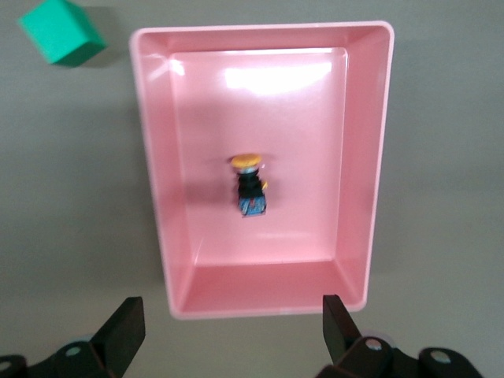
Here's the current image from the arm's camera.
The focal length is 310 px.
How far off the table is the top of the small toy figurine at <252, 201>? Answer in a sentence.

It reaches 3.2 cm.

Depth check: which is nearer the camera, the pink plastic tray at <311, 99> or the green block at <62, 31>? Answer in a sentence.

It's the green block.

